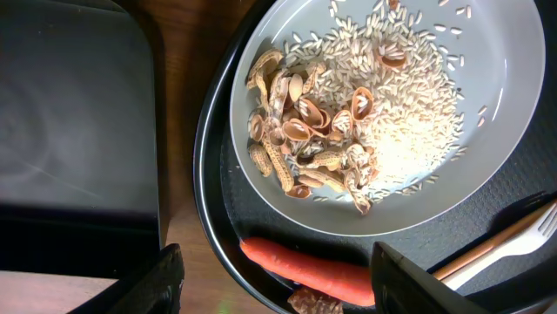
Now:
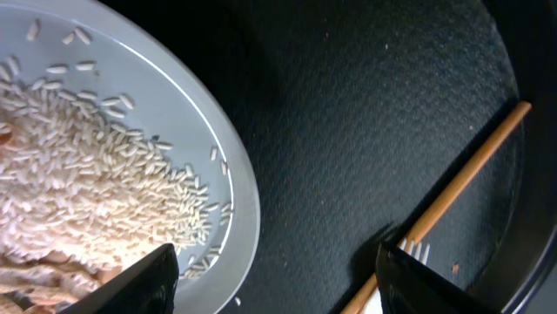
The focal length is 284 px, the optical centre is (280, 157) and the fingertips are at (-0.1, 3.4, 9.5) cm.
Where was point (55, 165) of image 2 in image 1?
[413, 88]
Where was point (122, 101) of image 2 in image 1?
[459, 60]
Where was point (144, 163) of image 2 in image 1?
[445, 104]
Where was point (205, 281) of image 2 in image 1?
[412, 199]
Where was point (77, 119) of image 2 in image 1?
[431, 63]
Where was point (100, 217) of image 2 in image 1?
[412, 131]
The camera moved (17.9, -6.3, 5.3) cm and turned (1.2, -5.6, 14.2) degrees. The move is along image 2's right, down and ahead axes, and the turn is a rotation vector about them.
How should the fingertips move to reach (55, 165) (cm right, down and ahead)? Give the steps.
Same point in image 1: (413, 88)
Lens distortion: small
Without the rotation = (413, 88) rotated by (-1.2, 5.6, -14.2) degrees = (426, 56)
Parallax in x = 426 - 55 = 371 px
Pixels from centre = 426 - 280 = 146 px
Depth = (focal length * move right - pixels from centre * move ahead) / parallax = (284 * 17.9 - 146 * 5.3) / 371 = (5083.6 - 773.8) / 371 = 4309.8 / 371 = 11.6 cm
Right of the camera = (x - centre x) * depth / focal length = (55 - 280) * 11.6 / 284 = -9.2 cm
Down from the camera = (y - centre y) * depth / focal length = (165 - 157) * 11.6 / 284 = 0.3 cm
From the fingertips = (right, down, depth) - fingertips = (-9.2, 0.3, 11.6) - (-0.1, 3.4, 9.5) = (-9.1, -3.1, 2.1) cm
Between the fingers? no
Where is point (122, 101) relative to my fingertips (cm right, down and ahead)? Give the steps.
Same point in image 1: (459, 60)
Lens distortion: small
Without the rotation = (459, 60) rotated by (-1.2, 5.6, -14.2) degrees = (467, 14)
Parallax in x = 467 - 122 = 345 px
Pixels from centre = 467 - 280 = 187 px
Depth = (focal length * move right - pixels from centre * move ahead) / parallax = (284 * 17.9 - 187 * 5.3) / 345 = (5083.6 - 991.1) / 345 = 4092.5 / 345 = 11.9 cm
Right of the camera = (x - centre x) * depth / focal length = (122 - 280) * 11.9 / 284 = -6.6 cm
Down from the camera = (y - centre y) * depth / focal length = (101 - 157) * 11.9 / 284 = -2.3 cm
From the fingertips = (right, down, depth) - fingertips = (-6.6, -2.3, 11.9) - (-0.1, 3.4, 9.5) = (-6.5, -5.7, 2.4) cm
Between the fingers? no
